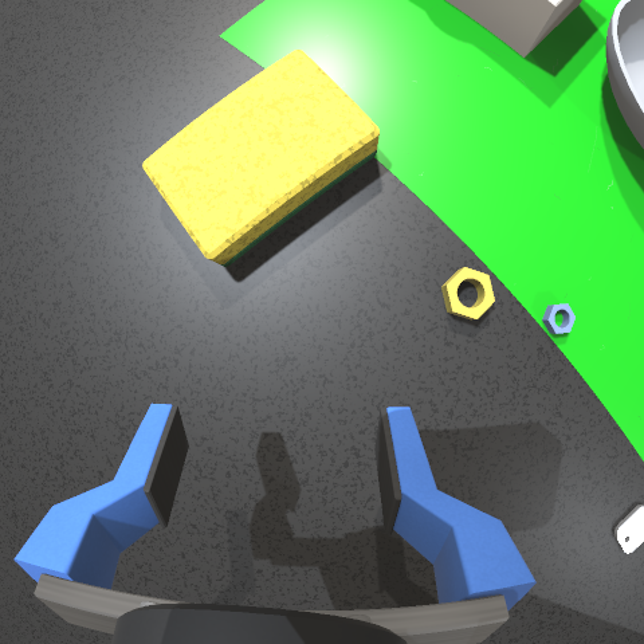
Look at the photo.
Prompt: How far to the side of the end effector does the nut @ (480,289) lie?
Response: Right by 80 millimetres.

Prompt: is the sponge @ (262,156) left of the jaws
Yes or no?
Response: Yes.

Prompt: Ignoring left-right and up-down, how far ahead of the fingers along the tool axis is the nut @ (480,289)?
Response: 68 millimetres.

